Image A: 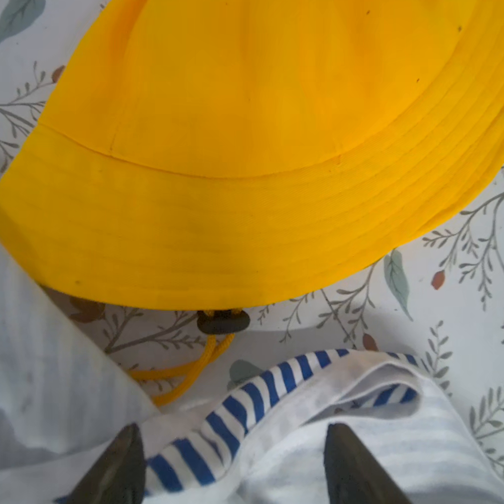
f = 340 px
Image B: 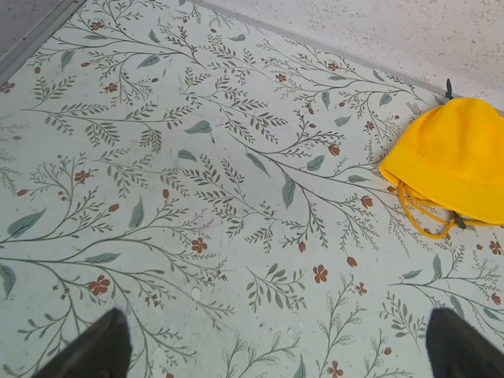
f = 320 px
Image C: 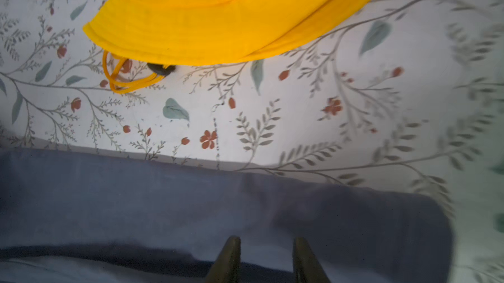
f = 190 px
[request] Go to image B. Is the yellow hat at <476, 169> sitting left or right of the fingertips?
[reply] Right
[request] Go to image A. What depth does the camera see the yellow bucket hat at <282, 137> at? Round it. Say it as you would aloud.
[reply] Fourteen centimetres
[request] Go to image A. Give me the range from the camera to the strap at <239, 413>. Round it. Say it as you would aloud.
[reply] Twelve centimetres
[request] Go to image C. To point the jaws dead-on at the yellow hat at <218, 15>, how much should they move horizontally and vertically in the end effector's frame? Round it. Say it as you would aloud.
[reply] Left by four centimetres / up by eleven centimetres
